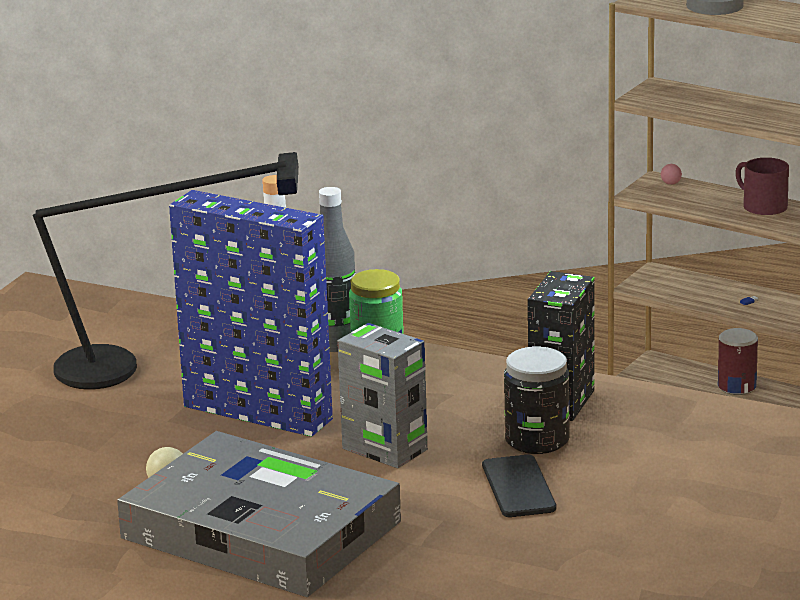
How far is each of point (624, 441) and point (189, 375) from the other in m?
0.586

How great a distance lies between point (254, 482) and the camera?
325.8 centimetres

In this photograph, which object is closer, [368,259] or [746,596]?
[746,596]

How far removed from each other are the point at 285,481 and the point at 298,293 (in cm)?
26.8

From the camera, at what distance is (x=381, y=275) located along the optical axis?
11.889 ft

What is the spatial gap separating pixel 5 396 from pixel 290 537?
64.4cm

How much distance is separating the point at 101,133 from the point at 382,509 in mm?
2642

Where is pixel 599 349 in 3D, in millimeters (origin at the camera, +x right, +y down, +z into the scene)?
(430, 107, 5723)

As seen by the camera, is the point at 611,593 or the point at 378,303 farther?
the point at 378,303

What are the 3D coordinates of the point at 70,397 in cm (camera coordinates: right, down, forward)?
(-44.7, 13.2, 360.2)

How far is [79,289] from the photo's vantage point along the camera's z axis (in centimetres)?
391.7

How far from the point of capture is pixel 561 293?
3.456 m

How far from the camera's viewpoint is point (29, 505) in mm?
3337

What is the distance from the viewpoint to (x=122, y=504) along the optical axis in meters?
3.230

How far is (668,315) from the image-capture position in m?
5.865

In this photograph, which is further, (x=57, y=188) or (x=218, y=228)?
(x=57, y=188)

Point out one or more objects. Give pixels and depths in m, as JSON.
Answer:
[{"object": "box", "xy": [260, 512], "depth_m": 3.191}, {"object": "jar", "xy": [536, 400], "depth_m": 3.378}]

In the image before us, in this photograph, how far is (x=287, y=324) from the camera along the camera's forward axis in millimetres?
3423
